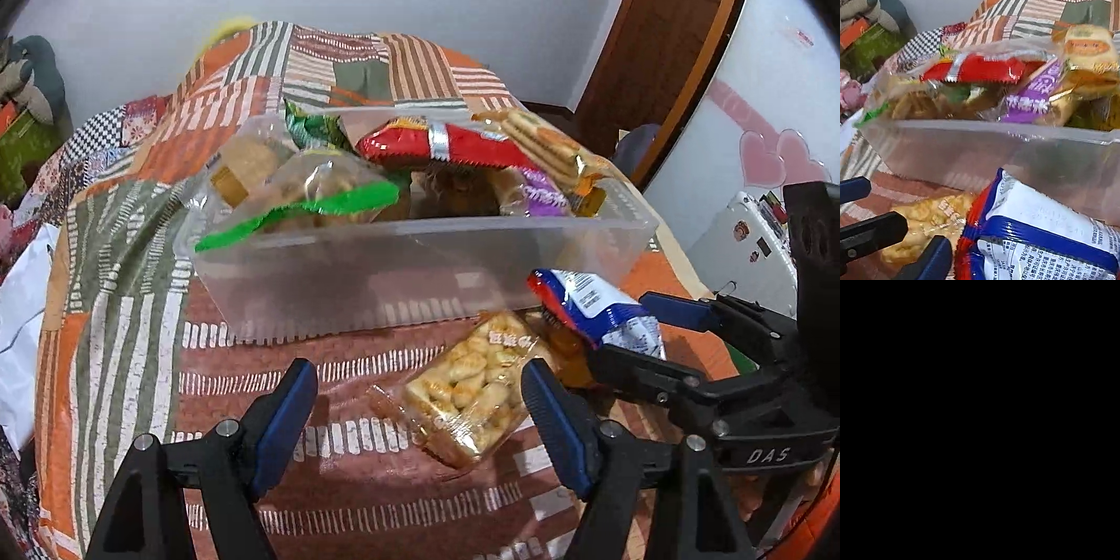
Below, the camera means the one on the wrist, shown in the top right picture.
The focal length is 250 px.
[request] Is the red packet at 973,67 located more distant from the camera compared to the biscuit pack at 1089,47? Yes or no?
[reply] yes
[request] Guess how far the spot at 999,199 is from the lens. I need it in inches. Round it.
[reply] 5 inches
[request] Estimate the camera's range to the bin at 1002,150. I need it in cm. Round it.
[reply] 14 centimeters
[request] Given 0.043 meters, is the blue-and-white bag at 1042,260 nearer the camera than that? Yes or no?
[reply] no
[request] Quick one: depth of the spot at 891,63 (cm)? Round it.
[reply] 113 centimeters
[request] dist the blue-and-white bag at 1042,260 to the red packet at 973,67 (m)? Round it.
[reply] 0.13 meters
